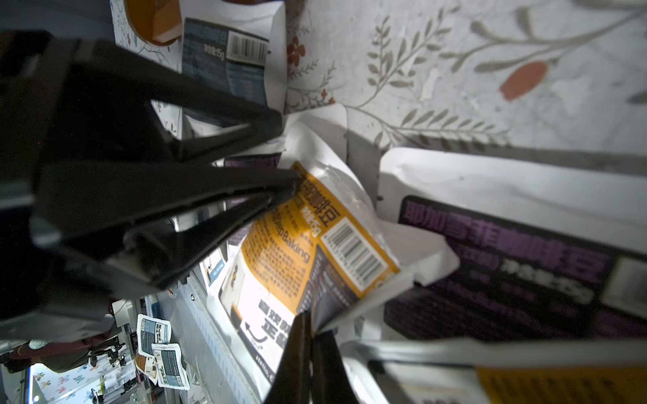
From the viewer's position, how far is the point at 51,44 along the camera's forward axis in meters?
0.071

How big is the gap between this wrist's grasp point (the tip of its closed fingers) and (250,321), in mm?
43

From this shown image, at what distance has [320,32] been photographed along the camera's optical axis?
0.363ft

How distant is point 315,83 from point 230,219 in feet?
0.251

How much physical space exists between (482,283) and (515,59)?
66mm

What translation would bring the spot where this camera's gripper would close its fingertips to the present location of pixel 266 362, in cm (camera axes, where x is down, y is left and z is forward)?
(2.4, 2.4, 1.5)

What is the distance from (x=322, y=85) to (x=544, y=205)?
0.097 m

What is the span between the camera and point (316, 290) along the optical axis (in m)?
0.090

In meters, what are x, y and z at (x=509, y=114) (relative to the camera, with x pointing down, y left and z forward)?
(-0.024, -0.059, 0.069)

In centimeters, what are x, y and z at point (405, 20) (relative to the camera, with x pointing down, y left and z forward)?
(-6.2, -3.4, 8.4)

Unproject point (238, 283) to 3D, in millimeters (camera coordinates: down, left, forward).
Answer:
(44, 42, 126)

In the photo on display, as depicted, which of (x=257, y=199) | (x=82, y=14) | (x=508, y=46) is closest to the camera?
(x=508, y=46)

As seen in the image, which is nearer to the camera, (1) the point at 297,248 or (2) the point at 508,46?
(2) the point at 508,46

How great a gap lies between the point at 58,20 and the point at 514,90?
0.714 metres

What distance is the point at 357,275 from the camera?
0.269 feet

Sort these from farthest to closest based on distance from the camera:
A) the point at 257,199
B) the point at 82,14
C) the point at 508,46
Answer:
the point at 82,14
the point at 257,199
the point at 508,46

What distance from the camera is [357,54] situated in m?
0.099

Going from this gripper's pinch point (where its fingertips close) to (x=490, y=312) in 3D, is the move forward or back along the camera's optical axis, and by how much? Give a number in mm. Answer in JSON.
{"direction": "back", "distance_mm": 18}

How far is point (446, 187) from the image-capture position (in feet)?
0.274

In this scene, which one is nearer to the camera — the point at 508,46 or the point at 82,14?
the point at 508,46

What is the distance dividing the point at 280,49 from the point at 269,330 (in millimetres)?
134

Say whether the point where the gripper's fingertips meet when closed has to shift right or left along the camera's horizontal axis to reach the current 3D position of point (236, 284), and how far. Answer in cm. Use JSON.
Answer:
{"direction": "left", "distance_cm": 4.4}

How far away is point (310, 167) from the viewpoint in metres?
0.108

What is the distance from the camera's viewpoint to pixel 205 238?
0.316 ft

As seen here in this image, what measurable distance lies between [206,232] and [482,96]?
0.368 ft

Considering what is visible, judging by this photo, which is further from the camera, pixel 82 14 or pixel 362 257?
pixel 82 14

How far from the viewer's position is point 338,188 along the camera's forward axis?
9.7cm
